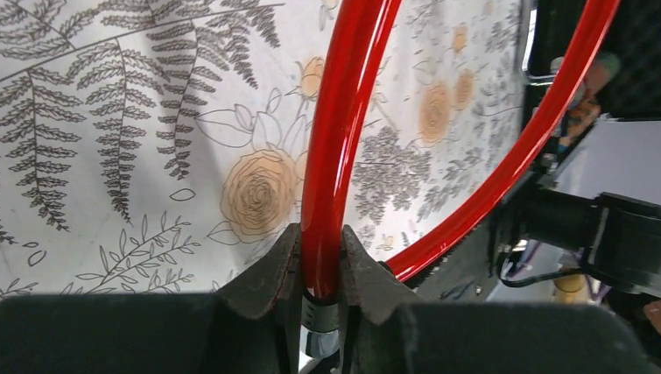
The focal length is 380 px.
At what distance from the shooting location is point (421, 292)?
1.006 feet

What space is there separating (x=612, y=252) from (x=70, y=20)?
1.469 ft

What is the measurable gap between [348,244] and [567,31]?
0.335 m

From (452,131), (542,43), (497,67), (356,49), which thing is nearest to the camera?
(356,49)

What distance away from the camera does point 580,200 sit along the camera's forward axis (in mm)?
408

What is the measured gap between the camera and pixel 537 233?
1.414 ft

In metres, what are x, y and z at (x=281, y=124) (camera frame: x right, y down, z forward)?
(-0.021, -0.027, 0.161)

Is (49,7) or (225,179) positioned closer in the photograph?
(49,7)

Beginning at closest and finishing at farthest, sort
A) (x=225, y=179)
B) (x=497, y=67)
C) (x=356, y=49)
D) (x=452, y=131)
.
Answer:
(x=356, y=49), (x=225, y=179), (x=452, y=131), (x=497, y=67)

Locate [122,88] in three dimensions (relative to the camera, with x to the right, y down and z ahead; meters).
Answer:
(-0.063, -0.030, 0.113)

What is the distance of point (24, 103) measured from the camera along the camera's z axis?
9.6 cm

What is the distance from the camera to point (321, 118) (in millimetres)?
92

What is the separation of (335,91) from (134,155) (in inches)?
2.86

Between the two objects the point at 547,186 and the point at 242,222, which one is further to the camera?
the point at 547,186

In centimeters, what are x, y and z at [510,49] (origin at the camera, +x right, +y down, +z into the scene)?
(15.7, -11.9, 32.6)

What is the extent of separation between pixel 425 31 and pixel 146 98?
0.553ft

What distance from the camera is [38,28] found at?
95 millimetres

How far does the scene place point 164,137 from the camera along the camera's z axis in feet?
0.411

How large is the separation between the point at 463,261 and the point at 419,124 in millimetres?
172

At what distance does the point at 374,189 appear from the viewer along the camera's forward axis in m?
0.224

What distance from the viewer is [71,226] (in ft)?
0.364

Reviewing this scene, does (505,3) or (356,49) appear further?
(505,3)

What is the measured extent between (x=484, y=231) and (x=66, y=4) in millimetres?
372
